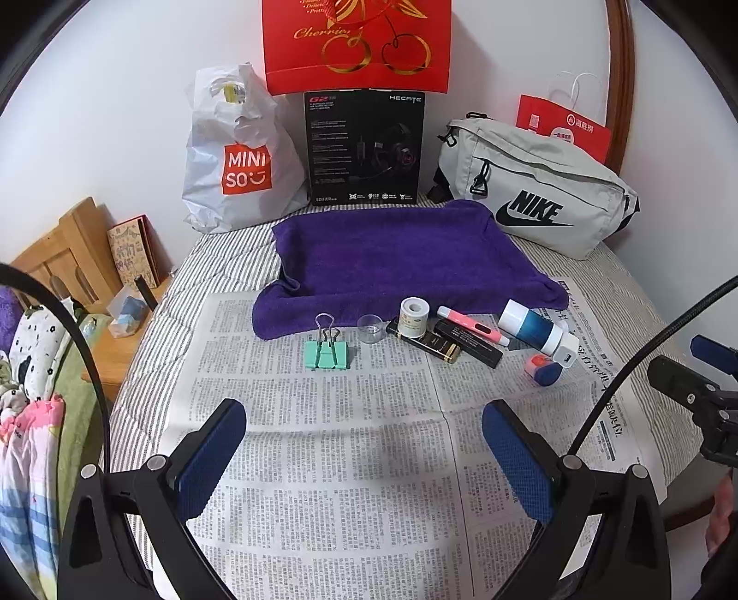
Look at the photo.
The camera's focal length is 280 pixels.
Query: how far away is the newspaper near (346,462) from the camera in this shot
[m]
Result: 0.205
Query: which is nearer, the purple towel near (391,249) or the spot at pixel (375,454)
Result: spot at pixel (375,454)
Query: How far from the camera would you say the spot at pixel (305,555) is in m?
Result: 0.154
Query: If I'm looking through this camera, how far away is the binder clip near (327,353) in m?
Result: 0.275
